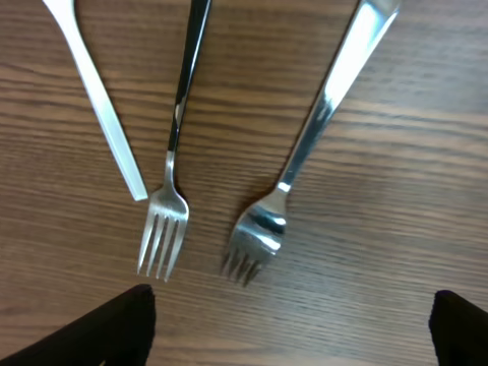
Looking down the gripper's axis, the fingertips are behind the thin metal utensil at x=258, y=232 by 9 cm.
Measured at the fingertips, my distance to the silver handle at x=347, y=59 is 12 cm.
In the photo, the thin metal utensil at x=258, y=232 is found to the left of the gripper.
